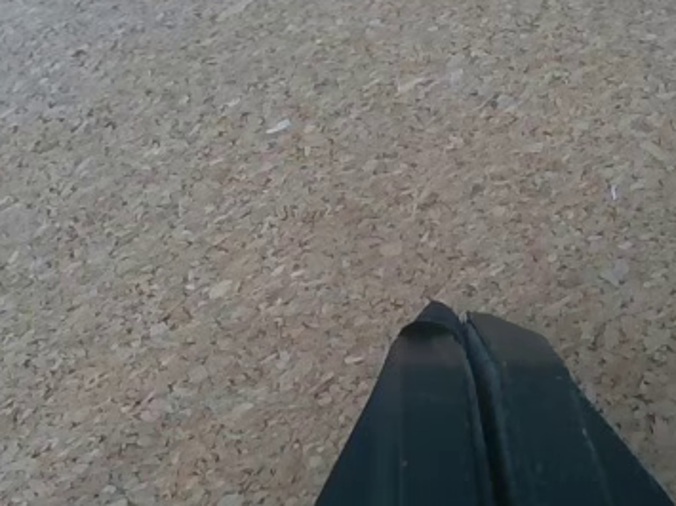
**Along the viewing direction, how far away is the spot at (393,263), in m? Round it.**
0.11 m from the camera.

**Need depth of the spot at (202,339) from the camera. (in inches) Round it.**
Close to 4 in.

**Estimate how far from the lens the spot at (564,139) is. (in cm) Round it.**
12 cm from the camera.

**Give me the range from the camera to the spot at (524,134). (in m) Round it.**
It's 0.12 m away.

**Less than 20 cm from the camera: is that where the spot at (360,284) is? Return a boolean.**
True

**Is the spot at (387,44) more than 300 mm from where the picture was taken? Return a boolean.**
False

